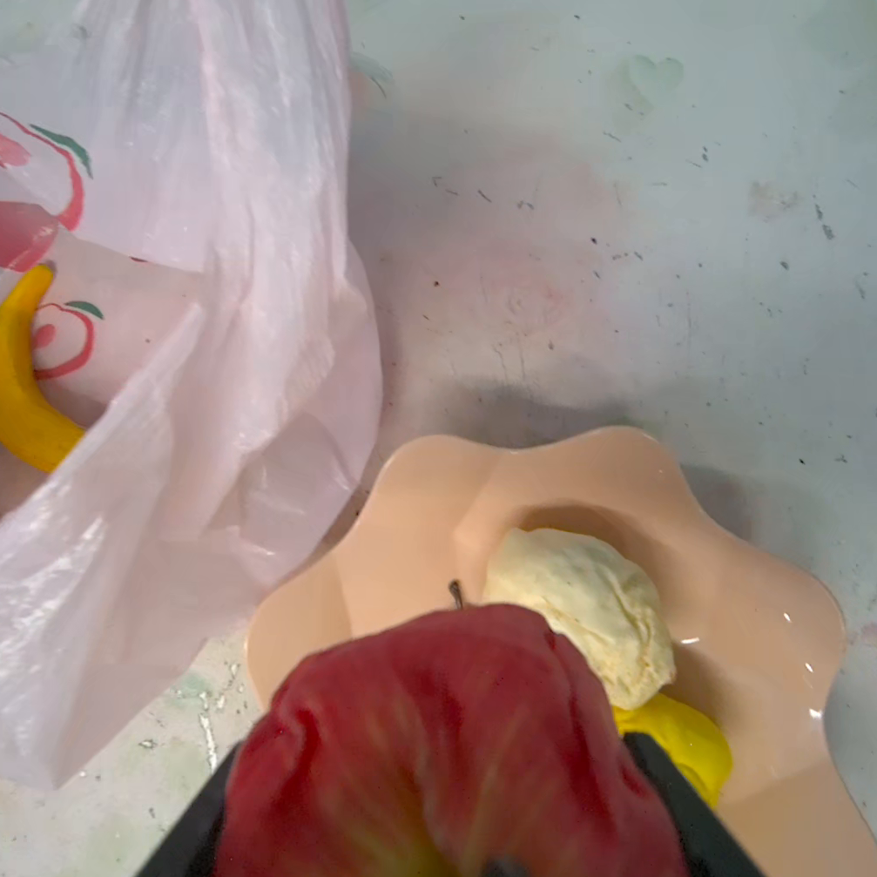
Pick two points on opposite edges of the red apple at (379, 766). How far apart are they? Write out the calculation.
Actual size ≈ 5.0 cm
Opposite edges: (233, 766), (637, 766)
Size in pixels = 637 - 233 = 404 px
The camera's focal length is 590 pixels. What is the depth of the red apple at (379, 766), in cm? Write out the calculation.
Depth = focal length × actual size / size in pixels = 590 × 5.0 / 404 = 7.3 cm
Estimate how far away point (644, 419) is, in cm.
32.5
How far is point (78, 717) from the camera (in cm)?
17.2
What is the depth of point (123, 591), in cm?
17.0
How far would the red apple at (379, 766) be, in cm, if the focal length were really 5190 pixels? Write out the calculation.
Depth = focal length × actual size / size in pixels = 5190 × 5.0 / 404 = 64.2 cm
